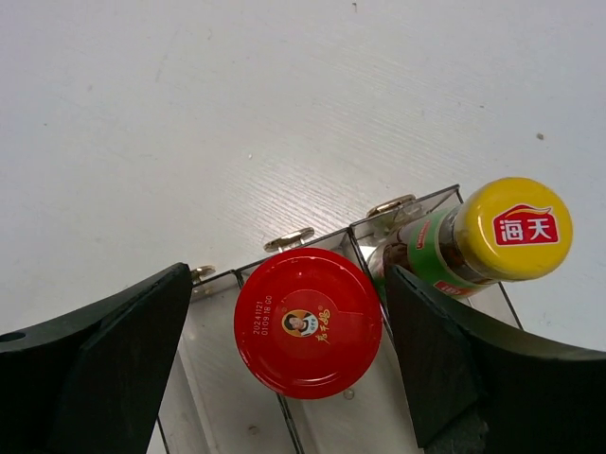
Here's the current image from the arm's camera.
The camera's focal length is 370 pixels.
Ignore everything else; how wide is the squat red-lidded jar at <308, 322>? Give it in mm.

Approximately 64 mm.

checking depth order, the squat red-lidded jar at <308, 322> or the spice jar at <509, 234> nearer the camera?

The spice jar.

